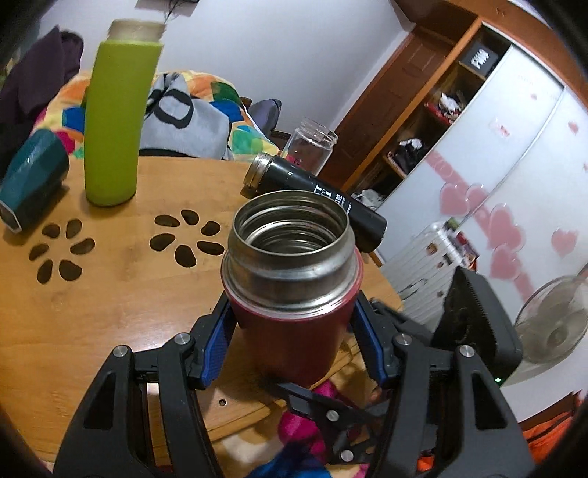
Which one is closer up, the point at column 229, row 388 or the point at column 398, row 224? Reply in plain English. The point at column 229, row 388 is nearer the lens.
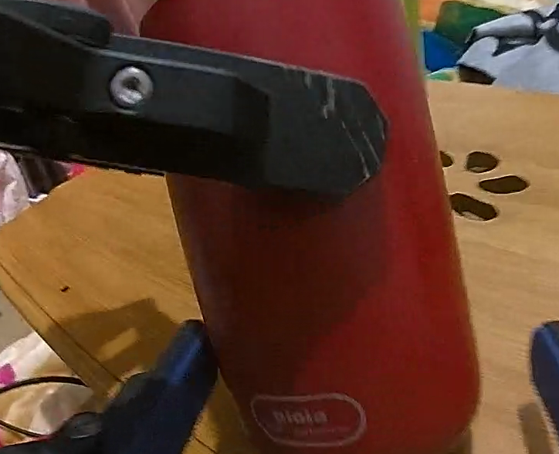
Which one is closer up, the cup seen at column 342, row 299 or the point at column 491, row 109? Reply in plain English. The cup seen at column 342, row 299 is nearer the lens.
